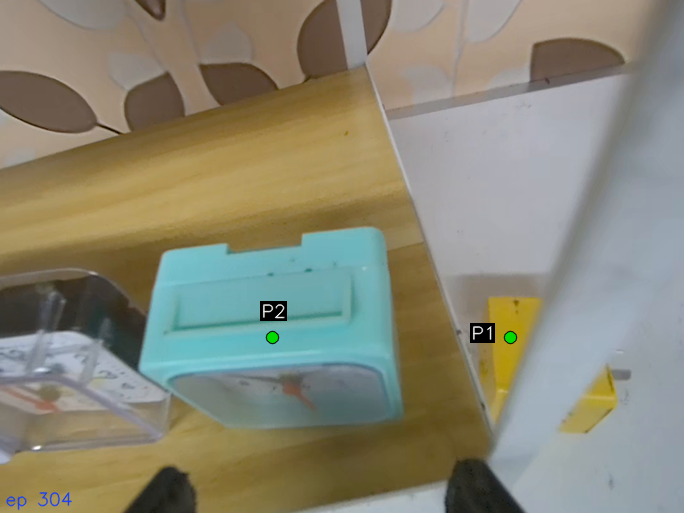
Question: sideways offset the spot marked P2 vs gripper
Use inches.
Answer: Left: 0.4 in.

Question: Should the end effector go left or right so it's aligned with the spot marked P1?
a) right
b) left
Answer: a)

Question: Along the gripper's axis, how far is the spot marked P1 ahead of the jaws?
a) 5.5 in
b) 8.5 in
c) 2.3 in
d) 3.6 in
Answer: a)

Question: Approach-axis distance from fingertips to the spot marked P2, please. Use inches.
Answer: 0.8 in.

